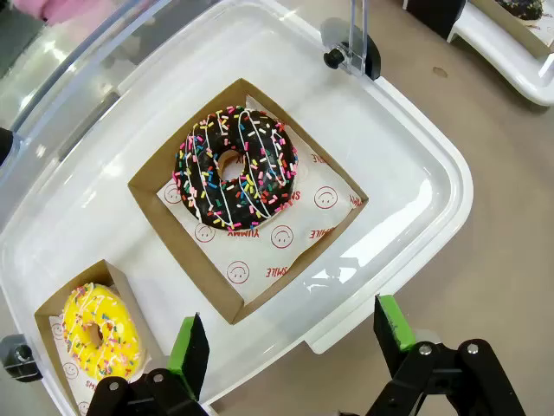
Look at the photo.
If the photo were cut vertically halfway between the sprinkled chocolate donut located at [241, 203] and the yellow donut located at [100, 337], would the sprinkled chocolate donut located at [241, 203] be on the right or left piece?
right
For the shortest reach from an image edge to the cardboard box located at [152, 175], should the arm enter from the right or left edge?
left
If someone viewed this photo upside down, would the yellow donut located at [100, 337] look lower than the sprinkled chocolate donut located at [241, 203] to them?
no
